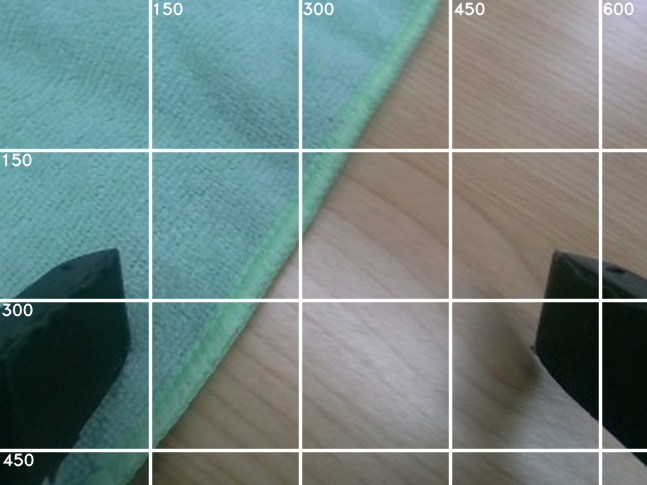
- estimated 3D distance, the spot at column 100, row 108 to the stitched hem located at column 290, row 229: 0.062 meters
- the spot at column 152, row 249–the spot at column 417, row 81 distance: 0.091 meters
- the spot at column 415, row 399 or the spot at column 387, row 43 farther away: The spot at column 387, row 43
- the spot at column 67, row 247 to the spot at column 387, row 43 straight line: 0.109 meters
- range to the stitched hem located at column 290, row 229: 0.110 meters
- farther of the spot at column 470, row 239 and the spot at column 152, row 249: The spot at column 470, row 239
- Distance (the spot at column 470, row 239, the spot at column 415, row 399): 0.042 meters
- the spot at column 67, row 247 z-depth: 0.089 meters
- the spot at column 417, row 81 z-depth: 0.133 meters
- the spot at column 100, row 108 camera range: 0.114 meters
